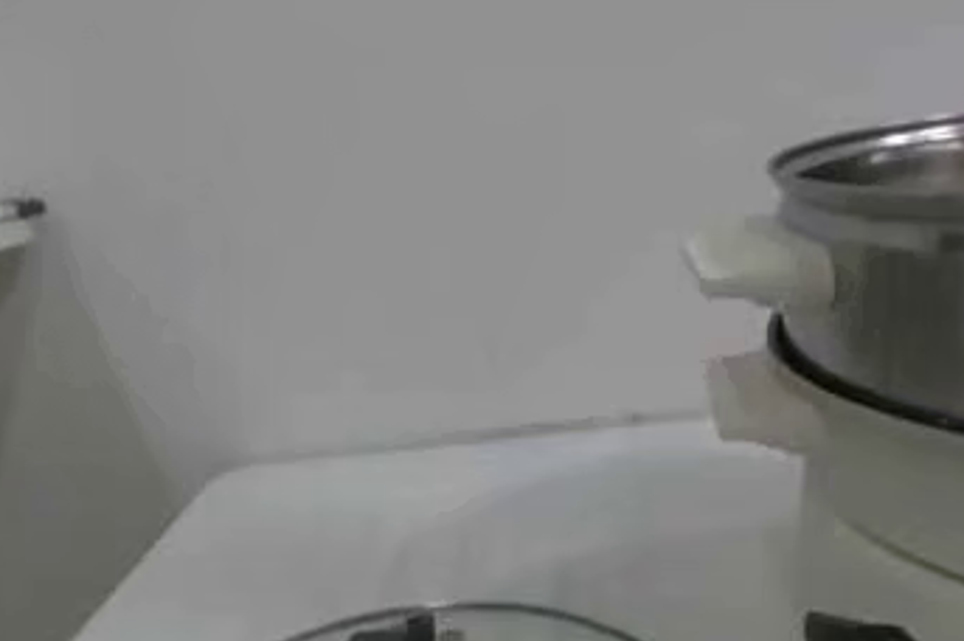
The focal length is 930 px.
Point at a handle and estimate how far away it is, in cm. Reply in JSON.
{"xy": [754, 262], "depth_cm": 33.0}
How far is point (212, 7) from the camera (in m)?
0.613
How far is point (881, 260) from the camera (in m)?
0.290
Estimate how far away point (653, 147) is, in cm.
64.6
